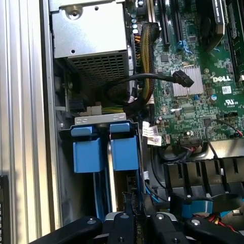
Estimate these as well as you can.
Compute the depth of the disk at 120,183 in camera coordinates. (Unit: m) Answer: 0.170 meters
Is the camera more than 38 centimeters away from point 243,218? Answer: no
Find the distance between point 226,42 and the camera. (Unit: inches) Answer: 12.4 inches
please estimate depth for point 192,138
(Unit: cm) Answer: 30.0 centimeters
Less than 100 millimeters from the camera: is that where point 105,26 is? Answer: no
